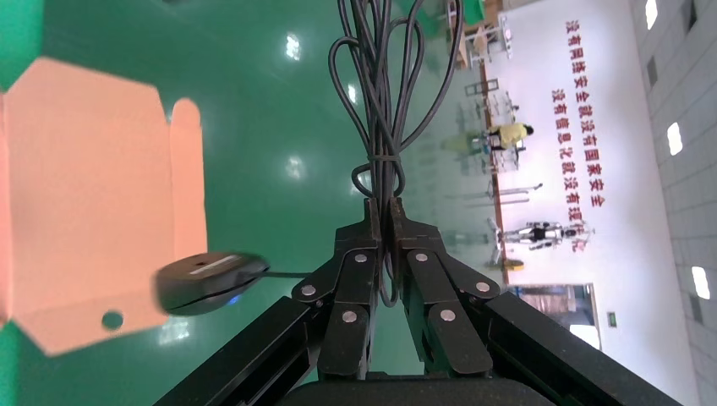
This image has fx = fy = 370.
Judging by eye, the spot at [140, 337] is 45 cm from the camera.
From the viewpoint of this photo, the spot at [21, 265] is 36 cm away.
The spot at [97, 367] lies at roughly 41 cm from the camera.
The straight-line distance between the spot at [21, 265] and the spot at [140, 337] is 15 cm.
The camera sees the spot at [610, 379] at a depth of 7 cm.
Along the camera's viewing axis, the spot at [528, 284] is 501 cm out.
